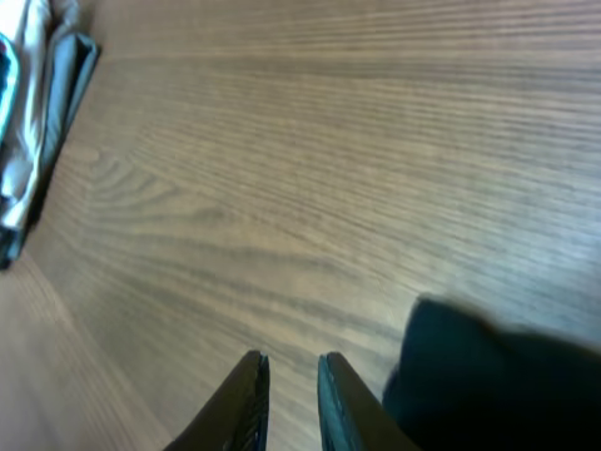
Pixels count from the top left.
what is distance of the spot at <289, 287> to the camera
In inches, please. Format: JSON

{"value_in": 7.3}

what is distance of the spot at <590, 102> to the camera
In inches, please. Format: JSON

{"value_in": 5.1}

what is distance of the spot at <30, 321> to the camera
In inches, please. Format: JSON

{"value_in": 13.9}

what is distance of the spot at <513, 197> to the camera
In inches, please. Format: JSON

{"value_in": 5.4}

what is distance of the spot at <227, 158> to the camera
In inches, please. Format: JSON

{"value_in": 9.3}

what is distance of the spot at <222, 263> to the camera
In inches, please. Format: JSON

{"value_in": 8.5}

